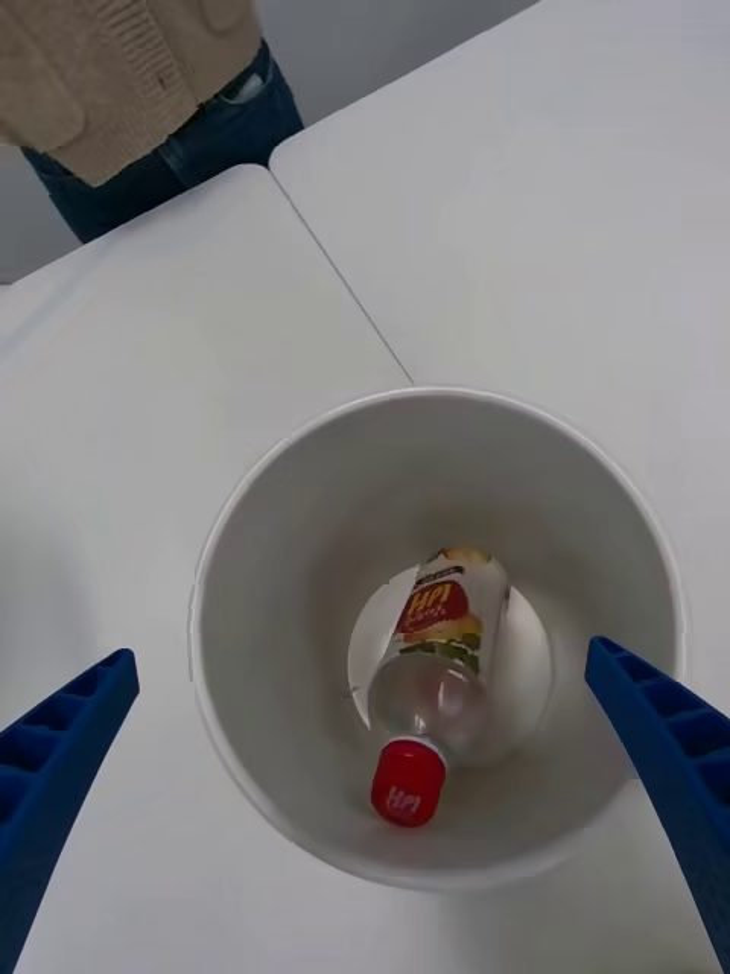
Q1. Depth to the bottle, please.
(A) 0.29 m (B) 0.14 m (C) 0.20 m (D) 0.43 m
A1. A

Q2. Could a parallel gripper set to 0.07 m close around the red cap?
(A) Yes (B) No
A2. A

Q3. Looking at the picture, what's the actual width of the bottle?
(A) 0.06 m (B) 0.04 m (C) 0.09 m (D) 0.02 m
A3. A

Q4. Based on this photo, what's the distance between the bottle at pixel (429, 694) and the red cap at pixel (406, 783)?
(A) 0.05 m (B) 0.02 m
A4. A

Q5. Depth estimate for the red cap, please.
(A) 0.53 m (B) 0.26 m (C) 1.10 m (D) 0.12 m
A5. B

